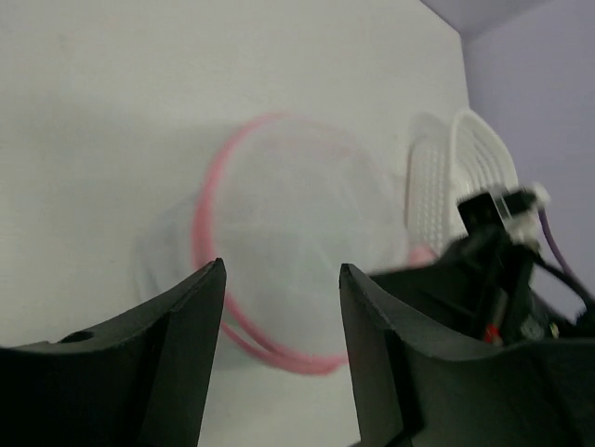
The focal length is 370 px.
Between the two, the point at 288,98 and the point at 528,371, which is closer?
the point at 528,371

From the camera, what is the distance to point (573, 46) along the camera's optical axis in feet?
2.227

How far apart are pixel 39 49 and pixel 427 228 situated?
0.462 metres

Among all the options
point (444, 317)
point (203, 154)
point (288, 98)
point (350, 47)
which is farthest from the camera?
point (350, 47)

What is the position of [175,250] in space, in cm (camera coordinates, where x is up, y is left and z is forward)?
(-2.1, 10.2, 30.7)

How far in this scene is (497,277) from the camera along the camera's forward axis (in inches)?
10.57

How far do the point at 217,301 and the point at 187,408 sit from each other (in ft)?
0.134

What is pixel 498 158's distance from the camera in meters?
0.624

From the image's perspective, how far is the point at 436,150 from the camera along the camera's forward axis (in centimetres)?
53.8

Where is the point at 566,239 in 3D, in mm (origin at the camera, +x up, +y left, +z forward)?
(-26, -502, 667)

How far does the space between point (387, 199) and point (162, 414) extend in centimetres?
47.6

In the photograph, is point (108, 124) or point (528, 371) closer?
point (528, 371)

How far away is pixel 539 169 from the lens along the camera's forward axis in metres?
0.707

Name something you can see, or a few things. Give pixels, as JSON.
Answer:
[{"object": "bag", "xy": [297, 242]}]

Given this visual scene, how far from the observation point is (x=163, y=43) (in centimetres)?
32.3

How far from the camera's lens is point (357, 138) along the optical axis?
493 millimetres

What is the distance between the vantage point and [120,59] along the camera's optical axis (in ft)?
0.972

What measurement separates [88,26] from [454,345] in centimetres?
34.0
